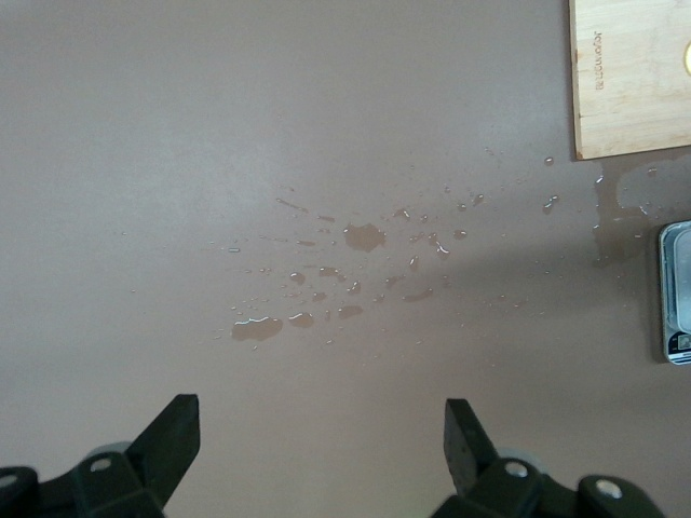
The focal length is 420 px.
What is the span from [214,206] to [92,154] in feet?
0.567

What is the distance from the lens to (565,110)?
1.798 feet

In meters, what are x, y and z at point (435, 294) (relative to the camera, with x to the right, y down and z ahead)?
(0.122, 0.043, 0.589)

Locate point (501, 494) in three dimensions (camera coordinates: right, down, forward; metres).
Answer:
(0.036, 0.054, 0.098)

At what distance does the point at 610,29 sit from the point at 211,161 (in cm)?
53.6

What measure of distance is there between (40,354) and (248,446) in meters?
0.328

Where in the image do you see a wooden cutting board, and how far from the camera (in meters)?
(632,76), 0.528 meters

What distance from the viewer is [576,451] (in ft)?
2.075

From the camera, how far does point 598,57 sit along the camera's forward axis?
0.525 metres

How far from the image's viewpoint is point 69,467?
627 mm

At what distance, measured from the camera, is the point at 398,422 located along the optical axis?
2.040 feet

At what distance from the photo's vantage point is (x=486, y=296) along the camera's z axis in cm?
59.1

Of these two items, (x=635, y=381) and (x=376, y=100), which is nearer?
(x=376, y=100)

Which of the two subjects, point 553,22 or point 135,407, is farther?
point 135,407

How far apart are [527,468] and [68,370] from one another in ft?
2.221

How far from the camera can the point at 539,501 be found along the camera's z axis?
9.8 cm

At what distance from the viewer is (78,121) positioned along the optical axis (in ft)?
1.781

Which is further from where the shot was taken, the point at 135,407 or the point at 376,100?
the point at 135,407

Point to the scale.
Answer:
(677, 291)
